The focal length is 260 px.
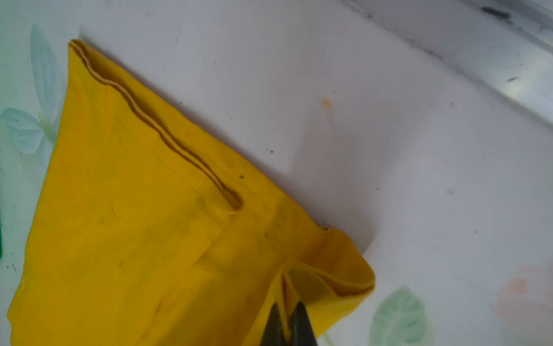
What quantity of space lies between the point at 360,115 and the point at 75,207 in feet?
0.717

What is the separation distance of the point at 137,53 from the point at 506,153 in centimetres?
19.0

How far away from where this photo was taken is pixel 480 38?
99 mm

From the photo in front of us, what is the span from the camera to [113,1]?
0.152 m

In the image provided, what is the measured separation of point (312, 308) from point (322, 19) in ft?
0.370

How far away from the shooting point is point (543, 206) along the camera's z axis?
9.2 cm

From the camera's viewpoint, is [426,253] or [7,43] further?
[7,43]

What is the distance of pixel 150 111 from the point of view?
0.155m

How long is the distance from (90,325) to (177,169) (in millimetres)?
196

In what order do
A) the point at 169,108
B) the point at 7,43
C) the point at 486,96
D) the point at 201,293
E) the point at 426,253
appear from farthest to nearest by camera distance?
the point at 7,43 → the point at 201,293 → the point at 169,108 → the point at 426,253 → the point at 486,96

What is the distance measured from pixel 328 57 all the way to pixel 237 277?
0.421ft

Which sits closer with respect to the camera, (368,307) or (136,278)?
(368,307)

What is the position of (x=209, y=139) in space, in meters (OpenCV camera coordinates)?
(-0.036, -0.017, 0.142)

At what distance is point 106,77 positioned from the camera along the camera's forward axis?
0.162 m

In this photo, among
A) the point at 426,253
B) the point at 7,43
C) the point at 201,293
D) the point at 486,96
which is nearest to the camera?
the point at 486,96

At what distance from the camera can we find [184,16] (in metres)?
0.136

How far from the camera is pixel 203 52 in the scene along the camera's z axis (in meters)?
0.136

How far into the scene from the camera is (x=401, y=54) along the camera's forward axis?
100 millimetres

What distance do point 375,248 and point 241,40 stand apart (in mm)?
116

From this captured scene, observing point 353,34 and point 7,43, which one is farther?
point 7,43

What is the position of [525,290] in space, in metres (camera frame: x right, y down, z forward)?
(0.104, 0.046, 0.101)

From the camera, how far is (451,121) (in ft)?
0.322

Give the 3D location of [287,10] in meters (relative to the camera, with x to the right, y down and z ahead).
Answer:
(0.005, -0.068, 0.114)
